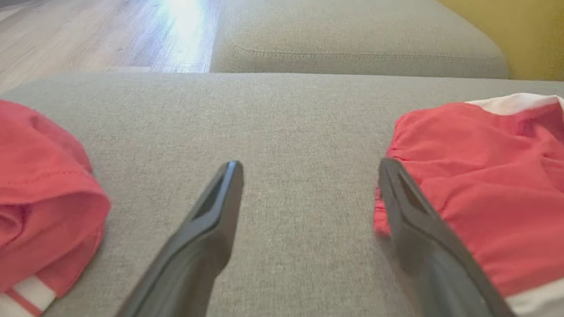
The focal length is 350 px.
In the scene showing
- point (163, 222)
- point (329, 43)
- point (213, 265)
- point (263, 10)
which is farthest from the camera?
point (263, 10)

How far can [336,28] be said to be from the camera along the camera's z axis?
1.977 ft

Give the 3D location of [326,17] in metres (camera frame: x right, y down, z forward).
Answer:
(0.083, -0.265, 0.626)

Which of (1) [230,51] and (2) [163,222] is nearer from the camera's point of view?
(2) [163,222]

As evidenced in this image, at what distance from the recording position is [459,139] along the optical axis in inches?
9.43

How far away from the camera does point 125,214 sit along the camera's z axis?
9.03 inches

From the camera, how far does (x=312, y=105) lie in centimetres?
34.2

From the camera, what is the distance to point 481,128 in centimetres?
24.3

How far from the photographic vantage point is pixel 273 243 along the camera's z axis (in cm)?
21.2

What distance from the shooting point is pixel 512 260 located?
0.15 metres

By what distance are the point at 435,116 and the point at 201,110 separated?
0.21m

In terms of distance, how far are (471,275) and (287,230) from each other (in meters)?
0.16

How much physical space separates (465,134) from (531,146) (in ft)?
0.18

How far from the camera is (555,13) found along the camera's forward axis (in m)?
0.55

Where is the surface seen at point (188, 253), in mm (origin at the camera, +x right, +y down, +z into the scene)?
(-19, 20, 75)

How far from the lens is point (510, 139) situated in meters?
0.25

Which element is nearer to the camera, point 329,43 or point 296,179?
point 296,179

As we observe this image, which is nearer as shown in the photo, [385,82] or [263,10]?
[385,82]

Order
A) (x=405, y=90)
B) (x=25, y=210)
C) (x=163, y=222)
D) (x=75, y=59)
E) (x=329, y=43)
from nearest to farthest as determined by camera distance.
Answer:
(x=25, y=210)
(x=163, y=222)
(x=405, y=90)
(x=329, y=43)
(x=75, y=59)

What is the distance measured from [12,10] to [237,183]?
83.04 inches

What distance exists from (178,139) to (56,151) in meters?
0.12

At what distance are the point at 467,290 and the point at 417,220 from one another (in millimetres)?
19

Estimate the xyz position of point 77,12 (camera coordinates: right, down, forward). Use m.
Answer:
(-0.973, -0.700, 1.659)
